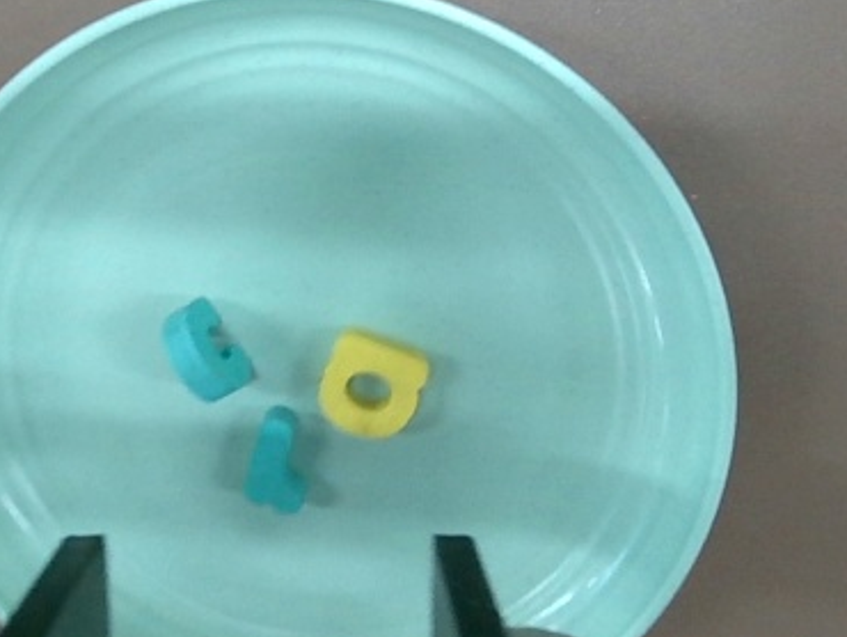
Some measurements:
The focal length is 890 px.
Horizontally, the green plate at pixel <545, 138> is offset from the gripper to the right.
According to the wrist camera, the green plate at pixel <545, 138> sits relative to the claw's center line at 8 cm up.
